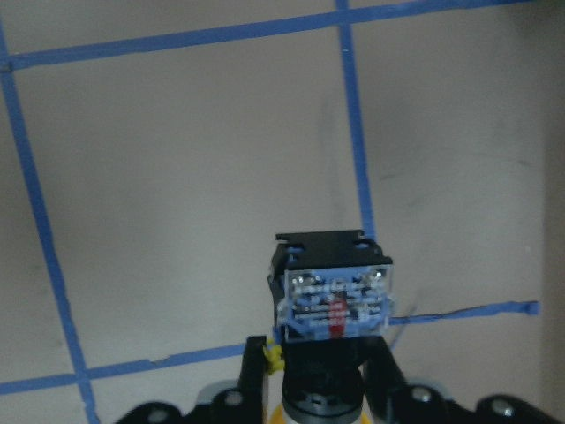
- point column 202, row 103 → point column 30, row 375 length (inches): 9.9
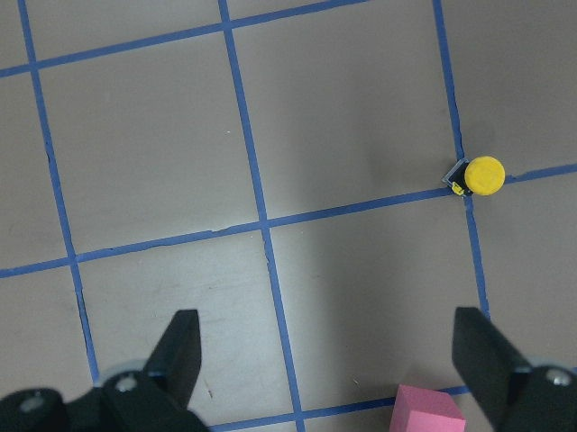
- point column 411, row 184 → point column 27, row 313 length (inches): 19.3
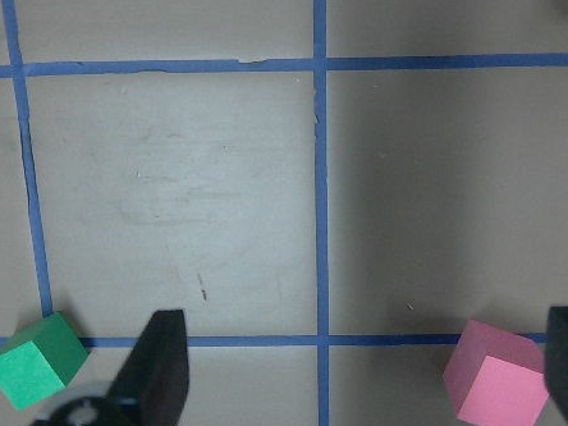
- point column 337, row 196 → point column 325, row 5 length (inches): 5.9
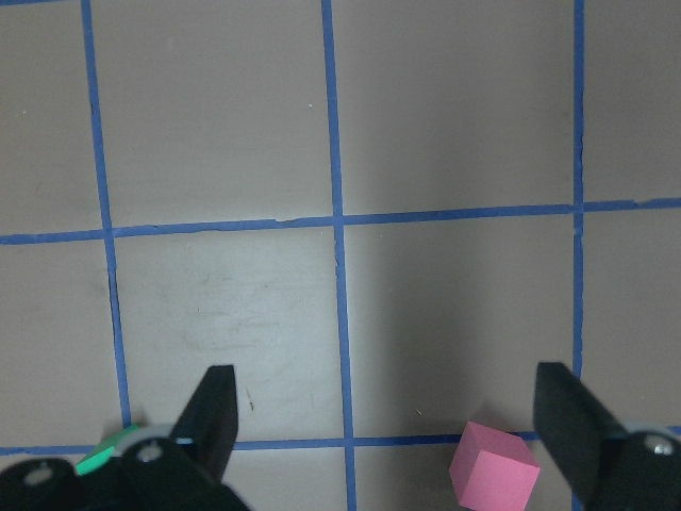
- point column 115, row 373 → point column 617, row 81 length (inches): 23.2
